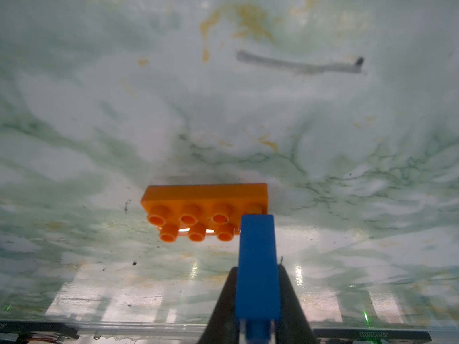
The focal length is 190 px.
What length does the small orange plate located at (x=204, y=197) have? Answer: Roughly 0.058 m
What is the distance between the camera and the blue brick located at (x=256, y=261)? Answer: Roughly 0.074 m
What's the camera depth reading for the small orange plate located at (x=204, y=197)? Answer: Roughly 0.092 m
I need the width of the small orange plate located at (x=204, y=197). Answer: Roughly 0.026 m
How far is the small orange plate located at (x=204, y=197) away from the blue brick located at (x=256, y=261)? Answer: Roughly 0.036 m
